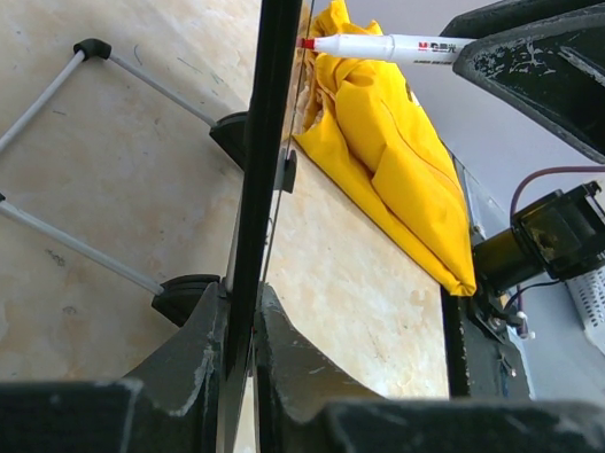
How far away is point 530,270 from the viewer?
1.896ft

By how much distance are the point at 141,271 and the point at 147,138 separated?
0.096m

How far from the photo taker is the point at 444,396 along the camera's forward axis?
41.8cm

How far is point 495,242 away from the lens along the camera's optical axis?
0.600 metres

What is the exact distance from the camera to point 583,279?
3.189 feet

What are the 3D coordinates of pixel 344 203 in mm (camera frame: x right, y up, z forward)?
(37, 21, 465)

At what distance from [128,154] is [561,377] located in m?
0.630

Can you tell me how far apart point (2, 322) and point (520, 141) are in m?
0.837

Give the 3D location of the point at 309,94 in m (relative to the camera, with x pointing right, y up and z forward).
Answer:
(0.005, 0.132, 0.501)

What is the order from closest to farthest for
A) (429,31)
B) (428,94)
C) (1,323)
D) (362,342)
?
1. (1,323)
2. (362,342)
3. (429,31)
4. (428,94)

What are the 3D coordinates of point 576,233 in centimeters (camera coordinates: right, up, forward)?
(27.3, -0.7, 53.4)

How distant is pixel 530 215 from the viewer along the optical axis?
561 millimetres

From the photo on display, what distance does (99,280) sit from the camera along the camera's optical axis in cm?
22.0

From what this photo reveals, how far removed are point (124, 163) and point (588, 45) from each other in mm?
220

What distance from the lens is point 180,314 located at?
0.234 m

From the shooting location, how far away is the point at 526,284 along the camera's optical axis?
0.687 meters

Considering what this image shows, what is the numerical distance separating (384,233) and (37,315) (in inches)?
14.21

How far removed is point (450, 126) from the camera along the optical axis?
856 mm

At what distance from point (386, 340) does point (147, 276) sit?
21.8 cm

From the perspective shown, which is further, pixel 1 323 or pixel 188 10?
pixel 188 10

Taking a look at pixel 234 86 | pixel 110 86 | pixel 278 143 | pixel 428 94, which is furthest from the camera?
pixel 428 94

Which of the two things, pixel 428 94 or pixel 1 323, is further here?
pixel 428 94

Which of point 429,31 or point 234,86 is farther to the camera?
point 429,31
